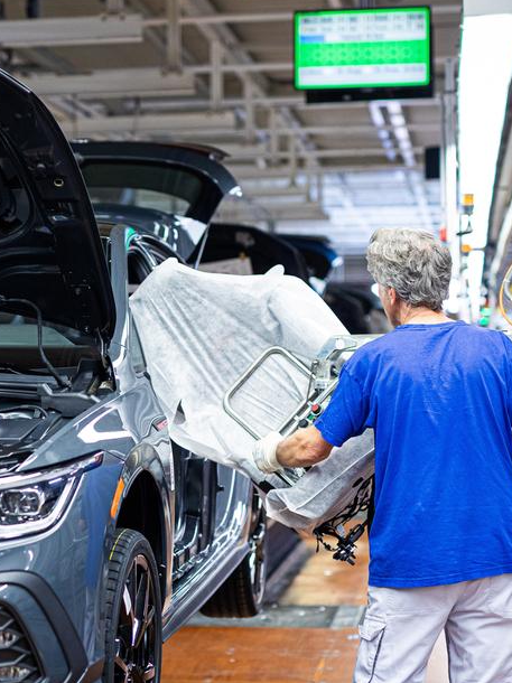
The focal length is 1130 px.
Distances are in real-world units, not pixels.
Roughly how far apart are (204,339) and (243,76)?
10788 mm

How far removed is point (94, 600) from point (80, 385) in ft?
2.97

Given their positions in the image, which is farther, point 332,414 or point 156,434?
point 156,434

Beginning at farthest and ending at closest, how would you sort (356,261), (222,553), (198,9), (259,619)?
(356,261) > (198,9) > (259,619) > (222,553)

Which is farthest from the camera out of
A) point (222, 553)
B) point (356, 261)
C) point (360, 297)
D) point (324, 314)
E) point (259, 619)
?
point (356, 261)

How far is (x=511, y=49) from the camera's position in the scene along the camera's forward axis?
5.26 metres

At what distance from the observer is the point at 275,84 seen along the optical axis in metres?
16.1

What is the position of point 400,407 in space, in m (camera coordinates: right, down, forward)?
(0.36, 0.16, 2.80)

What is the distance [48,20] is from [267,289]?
228 inches

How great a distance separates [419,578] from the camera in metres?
2.77

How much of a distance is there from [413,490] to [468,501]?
136 mm

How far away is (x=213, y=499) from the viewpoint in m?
4.72

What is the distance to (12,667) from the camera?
2710 millimetres

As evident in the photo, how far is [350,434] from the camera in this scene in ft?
9.40

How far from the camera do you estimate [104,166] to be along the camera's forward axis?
6010 mm

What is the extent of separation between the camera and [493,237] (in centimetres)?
2025

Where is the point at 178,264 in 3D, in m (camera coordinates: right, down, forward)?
(-0.26, -0.26, 3.78)

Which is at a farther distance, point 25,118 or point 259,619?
point 259,619

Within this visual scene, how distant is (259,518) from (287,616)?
0.63 metres

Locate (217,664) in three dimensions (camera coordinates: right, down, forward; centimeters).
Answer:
(-17, 143, 499)

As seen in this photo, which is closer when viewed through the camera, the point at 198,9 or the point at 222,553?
the point at 222,553

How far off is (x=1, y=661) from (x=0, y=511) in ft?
1.18

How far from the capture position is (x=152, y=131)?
521 inches
